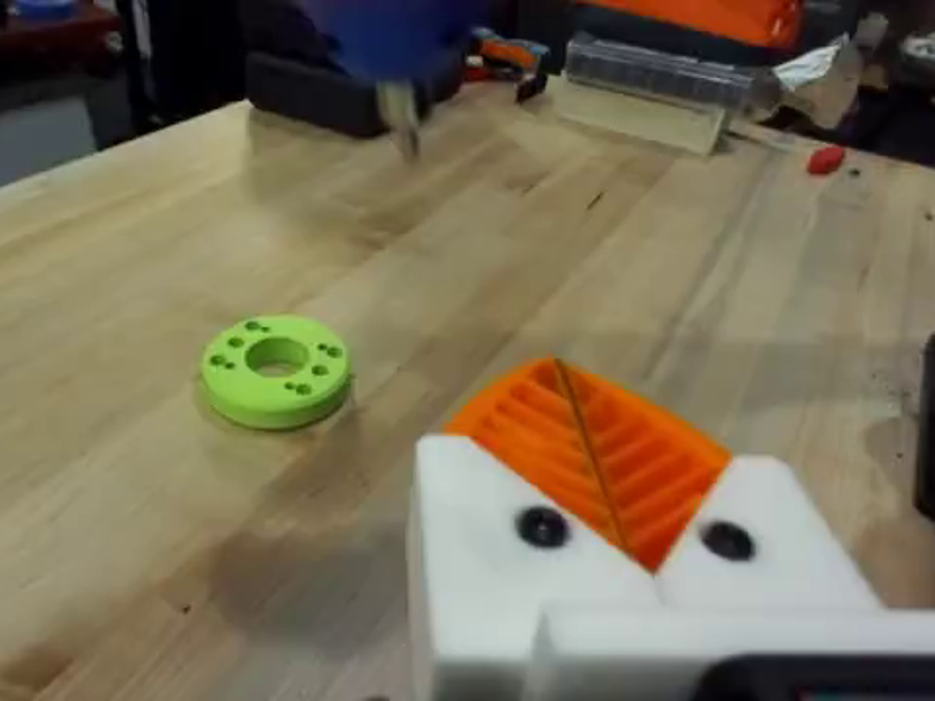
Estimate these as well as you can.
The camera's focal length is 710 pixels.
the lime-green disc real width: 85 millimetres
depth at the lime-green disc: 442 millimetres
